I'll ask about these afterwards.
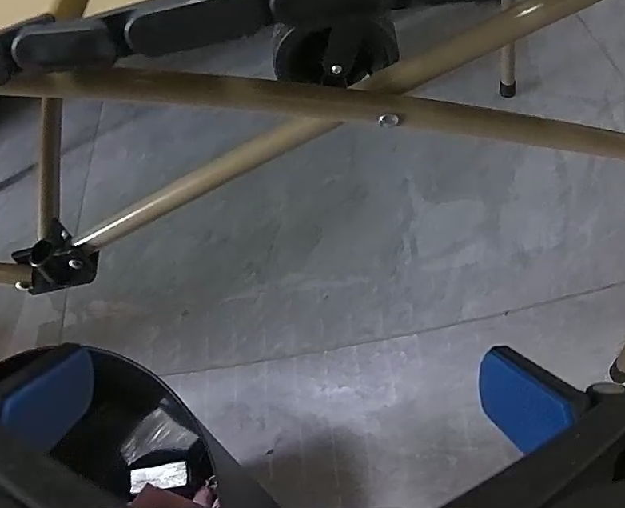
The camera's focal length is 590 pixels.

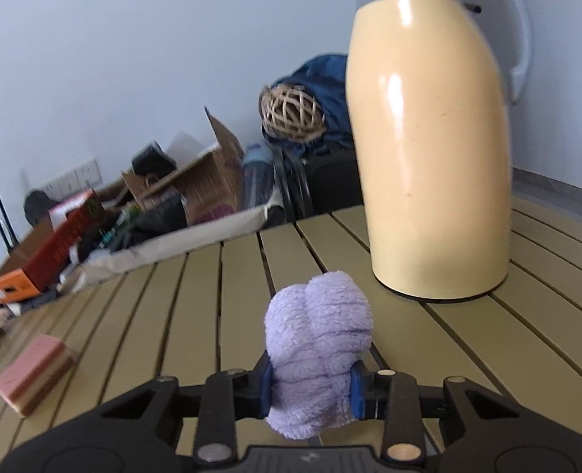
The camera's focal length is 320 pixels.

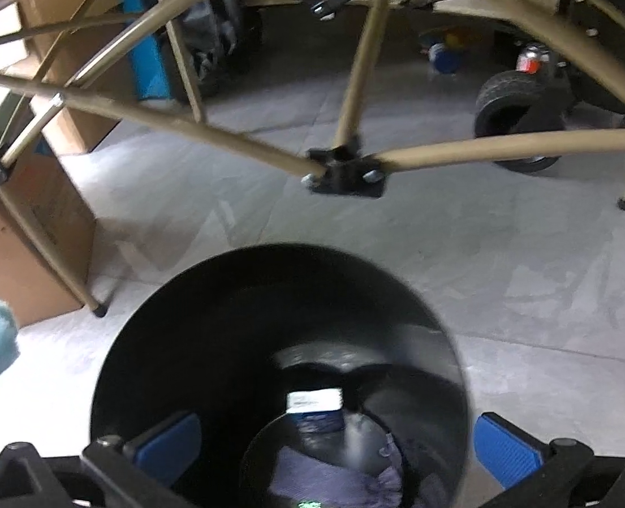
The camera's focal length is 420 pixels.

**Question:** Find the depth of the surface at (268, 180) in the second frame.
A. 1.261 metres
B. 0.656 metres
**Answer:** B

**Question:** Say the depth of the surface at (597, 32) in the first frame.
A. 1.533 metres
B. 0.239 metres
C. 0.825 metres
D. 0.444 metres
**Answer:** C

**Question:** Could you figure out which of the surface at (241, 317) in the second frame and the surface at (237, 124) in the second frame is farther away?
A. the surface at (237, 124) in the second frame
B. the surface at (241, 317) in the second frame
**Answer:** A

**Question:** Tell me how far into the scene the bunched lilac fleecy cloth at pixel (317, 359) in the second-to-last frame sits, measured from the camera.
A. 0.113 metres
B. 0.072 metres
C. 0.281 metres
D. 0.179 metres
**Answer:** A

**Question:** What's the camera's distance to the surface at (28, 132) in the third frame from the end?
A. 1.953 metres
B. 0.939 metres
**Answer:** B

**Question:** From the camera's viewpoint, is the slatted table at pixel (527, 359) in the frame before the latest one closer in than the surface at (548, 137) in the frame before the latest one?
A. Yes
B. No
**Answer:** A

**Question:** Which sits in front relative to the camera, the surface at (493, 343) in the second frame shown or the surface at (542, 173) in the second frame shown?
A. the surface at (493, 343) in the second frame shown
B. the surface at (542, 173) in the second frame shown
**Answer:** A

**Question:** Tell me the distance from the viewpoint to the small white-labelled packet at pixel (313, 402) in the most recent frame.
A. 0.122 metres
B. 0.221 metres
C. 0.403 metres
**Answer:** C

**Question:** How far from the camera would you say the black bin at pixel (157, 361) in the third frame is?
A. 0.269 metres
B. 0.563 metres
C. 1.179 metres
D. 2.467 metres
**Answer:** A

